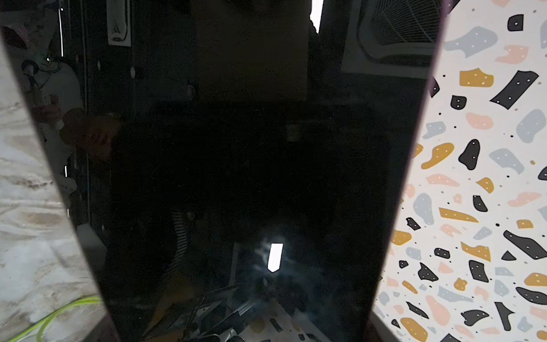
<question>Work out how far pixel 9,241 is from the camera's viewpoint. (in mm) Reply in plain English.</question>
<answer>Approximately 177 mm.</answer>
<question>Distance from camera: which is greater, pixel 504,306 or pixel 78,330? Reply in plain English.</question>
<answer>Pixel 504,306 sits farther back.</answer>
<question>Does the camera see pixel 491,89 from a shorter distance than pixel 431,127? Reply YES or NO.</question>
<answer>YES</answer>
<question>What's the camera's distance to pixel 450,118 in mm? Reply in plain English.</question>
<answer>Somewhere near 502 mm.</answer>
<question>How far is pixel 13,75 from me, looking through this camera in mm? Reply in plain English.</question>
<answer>The depth is 133 mm.</answer>
